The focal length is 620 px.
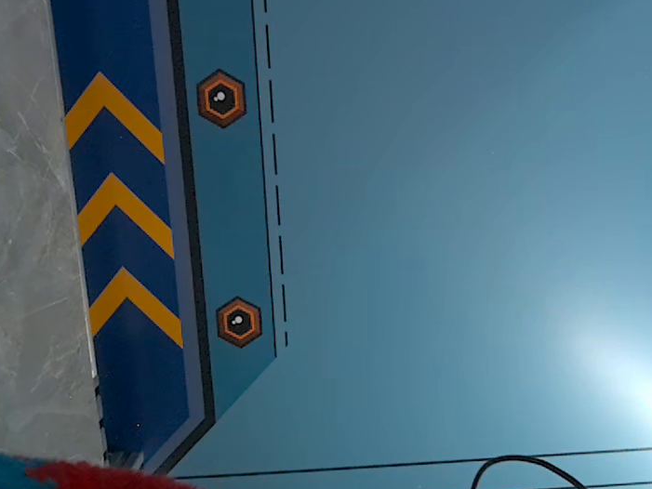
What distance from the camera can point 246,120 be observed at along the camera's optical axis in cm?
58.4

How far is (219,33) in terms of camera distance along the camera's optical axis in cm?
57.2

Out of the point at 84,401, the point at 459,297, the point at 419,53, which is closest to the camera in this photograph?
the point at 84,401

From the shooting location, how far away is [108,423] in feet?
2.093

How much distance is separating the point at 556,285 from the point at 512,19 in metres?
0.239

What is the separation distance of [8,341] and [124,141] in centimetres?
23.5

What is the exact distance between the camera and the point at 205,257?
60.7cm

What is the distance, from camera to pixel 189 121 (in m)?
0.587

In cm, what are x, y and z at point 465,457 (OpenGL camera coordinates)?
(14.7, -20.9, -63.3)

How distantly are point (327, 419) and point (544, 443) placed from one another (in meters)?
0.227

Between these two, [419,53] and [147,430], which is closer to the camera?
[419,53]

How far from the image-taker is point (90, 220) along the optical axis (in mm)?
604

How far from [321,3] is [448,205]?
20.6 centimetres

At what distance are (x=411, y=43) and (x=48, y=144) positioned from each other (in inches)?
12.16

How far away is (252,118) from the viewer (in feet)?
1.916

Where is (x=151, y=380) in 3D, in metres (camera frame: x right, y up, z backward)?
(-0.169, -0.127, -0.630)

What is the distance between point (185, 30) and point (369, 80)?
16.7 centimetres

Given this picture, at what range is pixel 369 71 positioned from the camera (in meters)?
0.572

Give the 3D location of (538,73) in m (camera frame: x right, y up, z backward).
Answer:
(0.197, 0.146, -0.565)

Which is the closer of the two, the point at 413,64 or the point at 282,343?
the point at 413,64

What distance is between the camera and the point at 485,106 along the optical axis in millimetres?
572

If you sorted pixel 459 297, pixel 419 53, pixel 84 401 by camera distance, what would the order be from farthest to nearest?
1. pixel 459 297
2. pixel 419 53
3. pixel 84 401

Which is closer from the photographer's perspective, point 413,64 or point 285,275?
point 413,64
